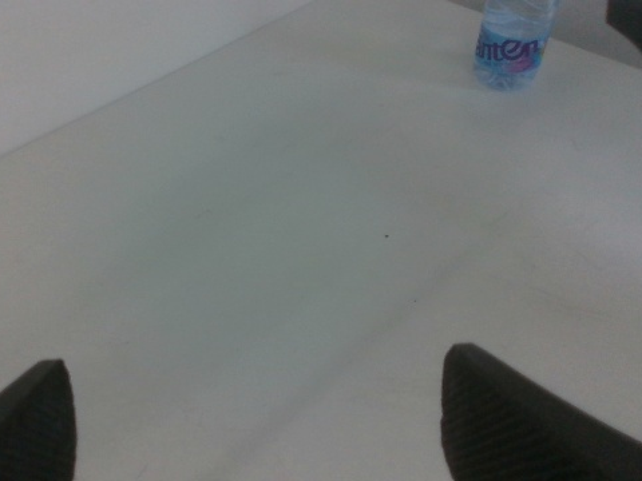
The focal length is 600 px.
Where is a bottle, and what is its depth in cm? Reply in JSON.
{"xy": [504, 58], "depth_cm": 57.8}
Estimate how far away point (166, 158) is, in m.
0.583
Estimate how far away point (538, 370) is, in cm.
39.1
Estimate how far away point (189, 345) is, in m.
0.431
